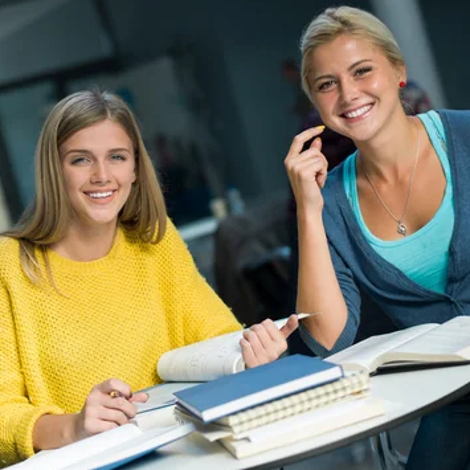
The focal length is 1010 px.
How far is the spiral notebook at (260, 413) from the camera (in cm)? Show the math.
Edge pixels: (177, 417), (369, 383)
True span: about 28.7 cm
Span in pixels = sqrt((369 - 177)^2 + (417 - 383)^2) = 195 px
Depth = focal length * true span / span in pixels = 1010 * 28.7 / 195 = 148.7 cm
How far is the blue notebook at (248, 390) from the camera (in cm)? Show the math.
Edge pixels: (187, 410), (330, 362)
True span: about 22.7 cm
Span in pixels = sqrt((330 - 187)^2 + (410 - 362)^2) = 151 px
Depth = focal length * true span / span in pixels = 1010 * 22.7 / 151 = 151.8 cm
